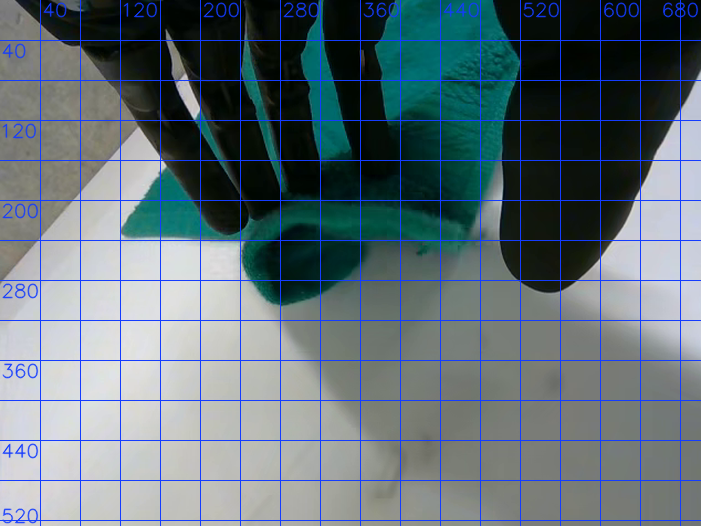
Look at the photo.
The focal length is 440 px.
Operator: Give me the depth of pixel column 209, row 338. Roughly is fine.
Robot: About 21 cm.
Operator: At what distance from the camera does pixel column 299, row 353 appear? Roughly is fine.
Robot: About 17 cm.
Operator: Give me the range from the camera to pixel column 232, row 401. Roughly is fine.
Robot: About 18 cm.
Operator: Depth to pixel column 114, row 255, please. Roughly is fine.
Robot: About 35 cm.
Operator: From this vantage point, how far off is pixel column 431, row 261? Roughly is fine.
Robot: About 16 cm.
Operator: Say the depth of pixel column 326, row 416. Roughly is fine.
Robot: About 15 cm.
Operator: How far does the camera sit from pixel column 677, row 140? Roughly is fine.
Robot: About 13 cm.
